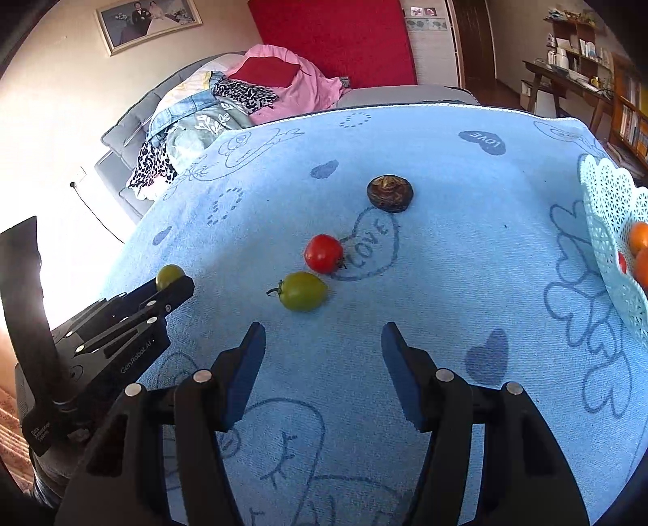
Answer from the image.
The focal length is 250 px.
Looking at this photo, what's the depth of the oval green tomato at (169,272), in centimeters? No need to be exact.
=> Around 18 cm.
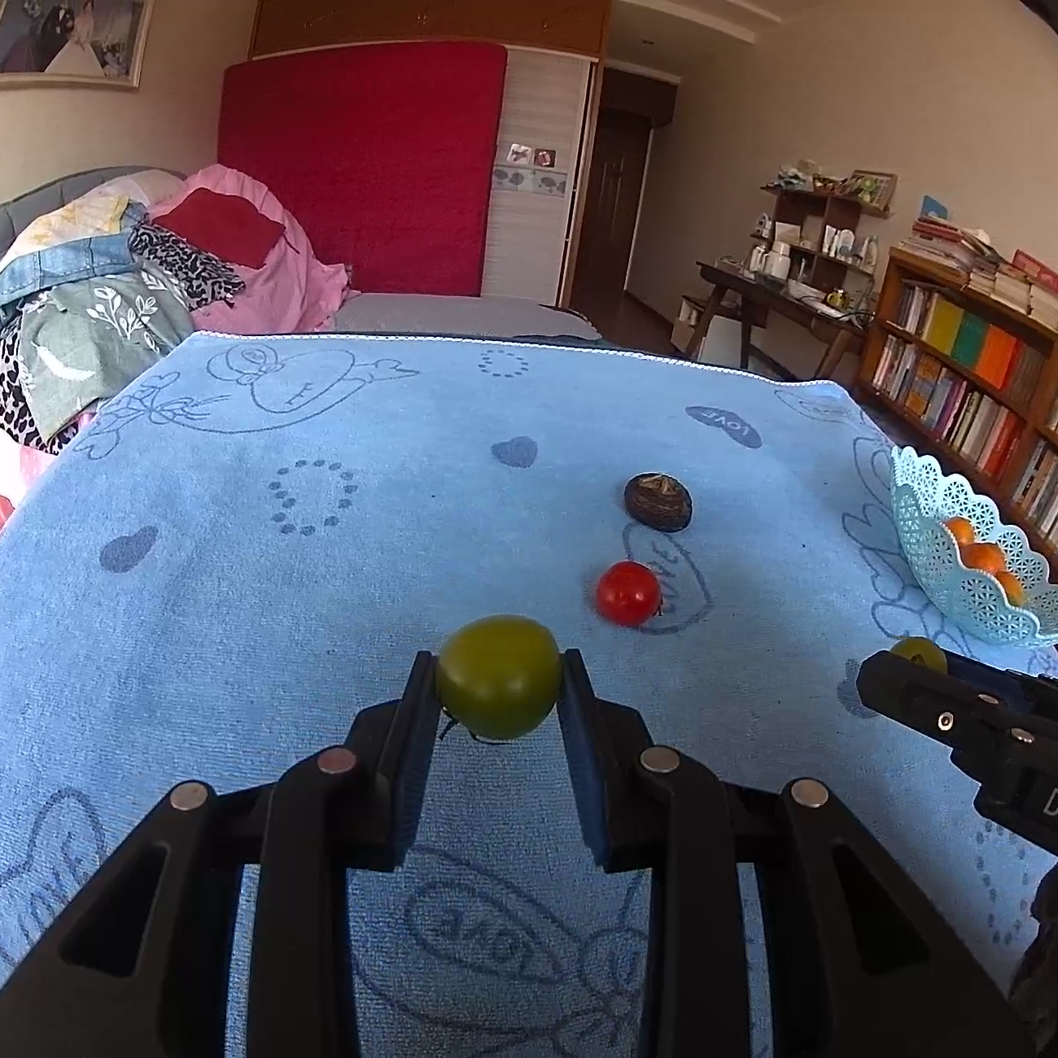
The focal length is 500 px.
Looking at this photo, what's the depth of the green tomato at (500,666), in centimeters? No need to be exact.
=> Around 11 cm.
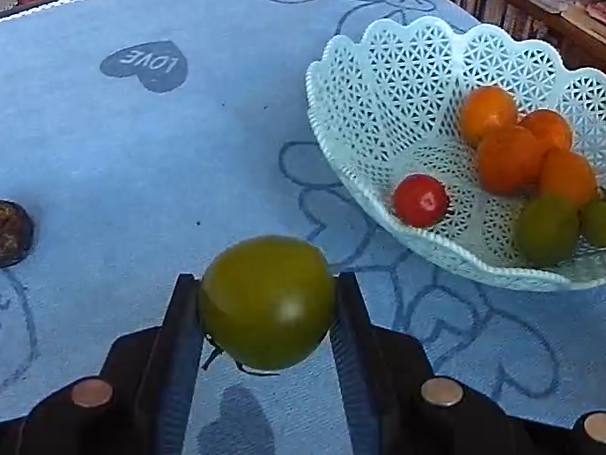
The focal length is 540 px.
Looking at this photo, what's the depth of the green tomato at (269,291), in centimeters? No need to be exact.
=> Around 11 cm.
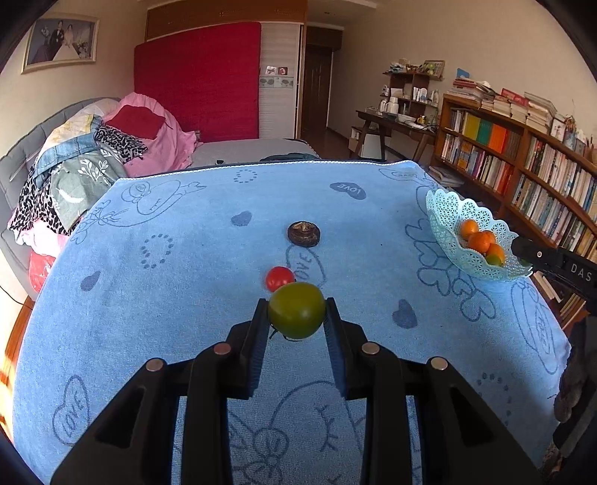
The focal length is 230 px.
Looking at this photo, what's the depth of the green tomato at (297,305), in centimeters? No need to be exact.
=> Around 11 cm.
